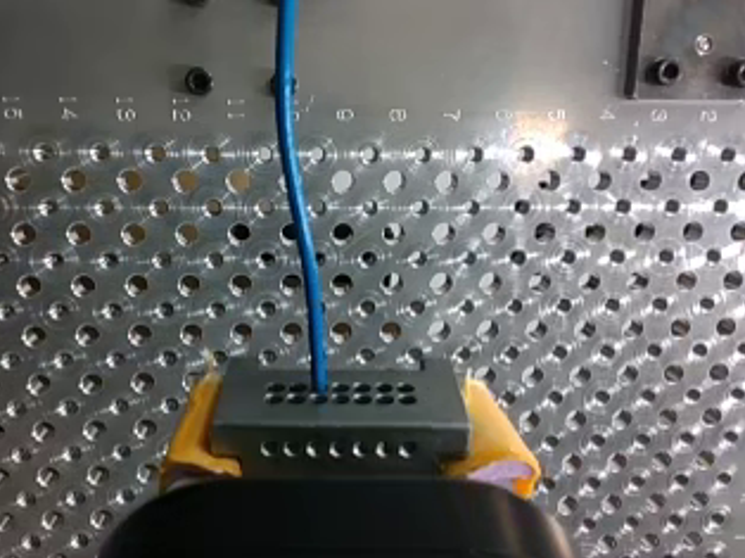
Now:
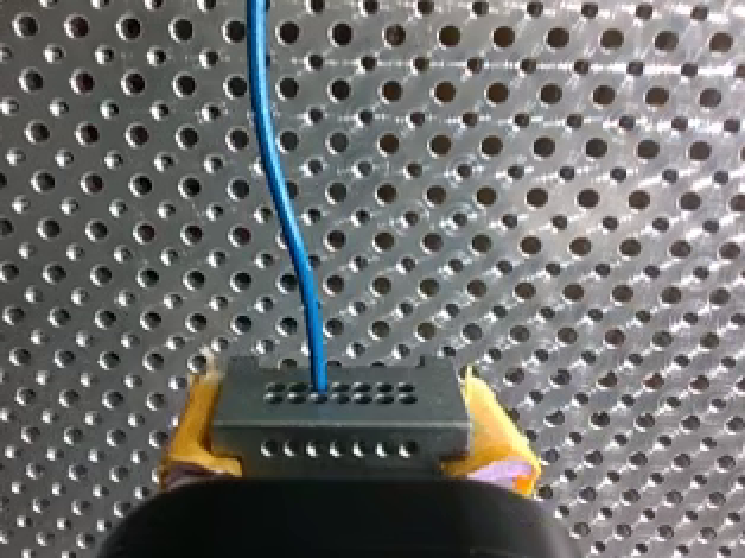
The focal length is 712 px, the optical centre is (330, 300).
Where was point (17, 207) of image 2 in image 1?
out of view
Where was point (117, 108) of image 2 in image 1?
out of view
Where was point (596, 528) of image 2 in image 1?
out of view
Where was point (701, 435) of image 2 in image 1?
out of view
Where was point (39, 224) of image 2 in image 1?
out of view
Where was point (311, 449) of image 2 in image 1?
moved
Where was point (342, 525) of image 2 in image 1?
on the gripper
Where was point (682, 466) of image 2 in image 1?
out of view
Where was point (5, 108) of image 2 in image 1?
out of view
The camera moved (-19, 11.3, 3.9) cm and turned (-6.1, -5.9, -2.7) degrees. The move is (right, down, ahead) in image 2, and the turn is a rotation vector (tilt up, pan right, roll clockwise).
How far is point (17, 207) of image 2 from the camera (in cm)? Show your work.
Match in image 1: out of view, so can't triangulate
Depth ≈ 29.9 cm
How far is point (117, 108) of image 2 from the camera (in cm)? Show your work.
Match in image 1: out of view, so can't triangulate
Depth ≈ 28.7 cm
